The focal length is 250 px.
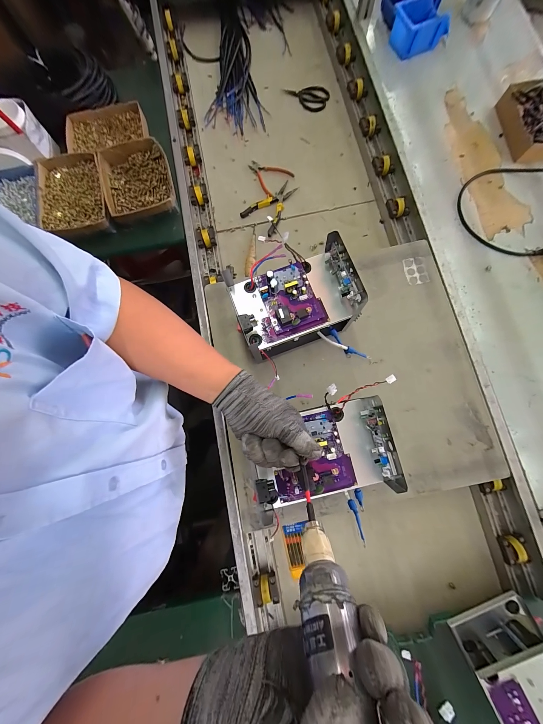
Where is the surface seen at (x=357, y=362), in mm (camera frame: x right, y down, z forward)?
(207, 0, 604)

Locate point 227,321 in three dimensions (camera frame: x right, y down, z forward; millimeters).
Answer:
(-110, -104, 630)

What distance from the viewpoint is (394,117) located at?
75.3 centimetres

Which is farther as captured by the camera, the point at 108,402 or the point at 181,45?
the point at 181,45

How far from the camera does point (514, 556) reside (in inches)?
21.40

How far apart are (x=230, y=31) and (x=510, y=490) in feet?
5.829

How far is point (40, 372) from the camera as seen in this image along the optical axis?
197 millimetres

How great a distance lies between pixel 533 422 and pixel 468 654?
1.577 feet

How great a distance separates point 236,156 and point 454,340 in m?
0.886

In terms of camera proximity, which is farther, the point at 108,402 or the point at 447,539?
the point at 447,539

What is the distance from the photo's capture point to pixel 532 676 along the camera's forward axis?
0.425 meters

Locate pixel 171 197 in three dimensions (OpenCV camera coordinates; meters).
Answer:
(-0.261, -0.426, 0.647)

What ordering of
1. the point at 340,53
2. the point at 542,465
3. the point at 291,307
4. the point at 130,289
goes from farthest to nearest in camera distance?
the point at 340,53 → the point at 542,465 → the point at 291,307 → the point at 130,289

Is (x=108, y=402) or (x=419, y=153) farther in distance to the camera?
(x=419, y=153)

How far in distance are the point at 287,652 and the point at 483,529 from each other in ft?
2.154

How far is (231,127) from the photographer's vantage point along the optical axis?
823mm

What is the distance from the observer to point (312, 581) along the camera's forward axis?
0.609ft

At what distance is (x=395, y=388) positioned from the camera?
592 millimetres

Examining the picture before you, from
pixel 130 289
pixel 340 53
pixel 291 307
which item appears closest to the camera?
pixel 130 289

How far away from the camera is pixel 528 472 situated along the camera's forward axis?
54.8 centimetres

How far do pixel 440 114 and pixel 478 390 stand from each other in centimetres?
84.9

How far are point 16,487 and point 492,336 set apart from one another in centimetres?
85.3

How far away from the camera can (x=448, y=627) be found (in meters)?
0.489
